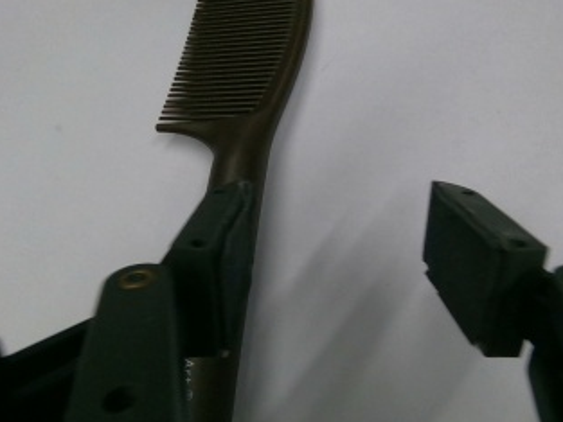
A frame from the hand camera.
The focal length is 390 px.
### Range to the surface at 238,365?
Along the camera's viewing axis, the surface at 238,365 is 12.0cm out.

### Is the surface at 11,385 nearer to the camera than the dark brown plastic comb at 241,78, or the other way round?
Of the dark brown plastic comb at 241,78 and the surface at 11,385, the camera is closer to the surface at 11,385.

### dist the surface at 220,218 to the dark brown plastic comb at 241,78?
As the crow flies, the surface at 220,218 to the dark brown plastic comb at 241,78 is 8.4cm.

### Depth to the surface at 220,218, please.
The depth of the surface at 220,218 is 8.4cm.

### which of the surface at 103,311 and the surface at 495,51 does the camera see from farther away
Measured from the camera, the farther of the surface at 103,311 and the surface at 495,51 is the surface at 495,51.

### Say which is nearer to the lens: the surface at 141,74 or the surface at 54,383.
Weighing the surface at 141,74 against the surface at 54,383 for camera distance, the nearer is the surface at 54,383.

### Between the surface at 54,383 and the surface at 141,74, how far is it?
A string stretched from the surface at 141,74 to the surface at 54,383 would measure 13.1cm.

